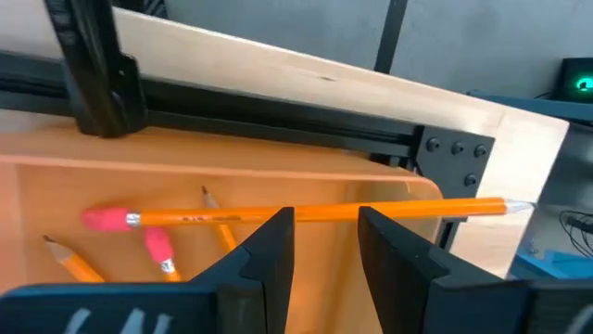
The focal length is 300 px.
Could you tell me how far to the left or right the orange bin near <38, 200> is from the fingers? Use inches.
Looks like 5.2 inches left.
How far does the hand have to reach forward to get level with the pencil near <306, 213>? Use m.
The pencil near <306, 213> is 0.019 metres ahead.
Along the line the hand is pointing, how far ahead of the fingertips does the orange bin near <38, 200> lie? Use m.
Approx. 0.027 metres.
